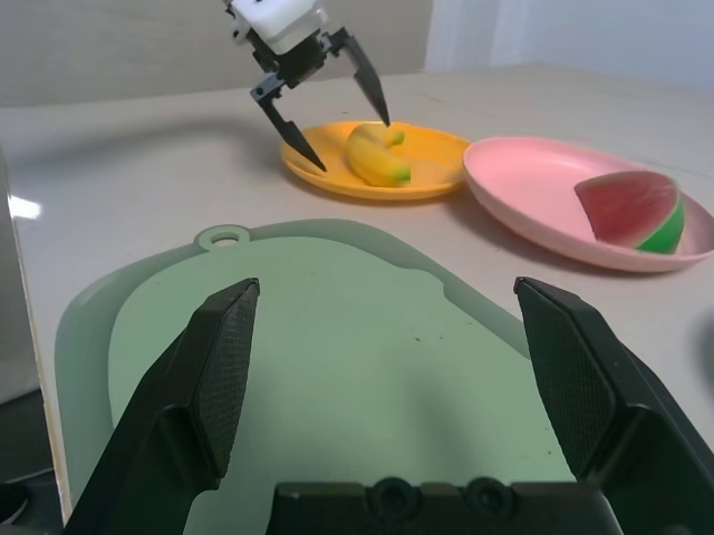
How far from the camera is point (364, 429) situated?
0.185 m

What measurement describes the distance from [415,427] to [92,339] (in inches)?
6.39

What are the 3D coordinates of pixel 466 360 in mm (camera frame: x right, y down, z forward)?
(58, 47, 221)

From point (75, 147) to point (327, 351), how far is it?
1.249 ft

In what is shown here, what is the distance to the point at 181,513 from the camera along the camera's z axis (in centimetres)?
8.3

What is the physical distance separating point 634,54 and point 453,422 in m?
0.963

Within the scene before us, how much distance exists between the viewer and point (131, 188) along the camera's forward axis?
0.368 m

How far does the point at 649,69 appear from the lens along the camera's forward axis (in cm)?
83.4

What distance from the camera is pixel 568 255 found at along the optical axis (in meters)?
0.286

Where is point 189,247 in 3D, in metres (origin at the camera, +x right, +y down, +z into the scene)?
(-0.109, -0.013, 0.296)

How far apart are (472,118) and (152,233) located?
44.1cm

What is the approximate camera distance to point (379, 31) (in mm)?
989

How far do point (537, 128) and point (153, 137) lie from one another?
18.15 inches

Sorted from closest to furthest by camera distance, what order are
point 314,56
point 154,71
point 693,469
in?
point 693,469, point 314,56, point 154,71

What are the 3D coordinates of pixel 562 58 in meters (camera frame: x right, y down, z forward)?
(0.469, -0.462, 0.962)

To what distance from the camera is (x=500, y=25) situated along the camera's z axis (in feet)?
3.505

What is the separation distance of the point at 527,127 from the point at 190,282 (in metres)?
0.476

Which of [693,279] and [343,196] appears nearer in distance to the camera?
[693,279]

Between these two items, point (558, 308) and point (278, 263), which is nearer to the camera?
point (558, 308)

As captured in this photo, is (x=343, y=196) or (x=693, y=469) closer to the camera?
(x=693, y=469)

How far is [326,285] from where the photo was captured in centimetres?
27.2

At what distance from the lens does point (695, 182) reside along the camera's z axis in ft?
1.337

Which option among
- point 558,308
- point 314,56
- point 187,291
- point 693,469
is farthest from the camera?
point 314,56
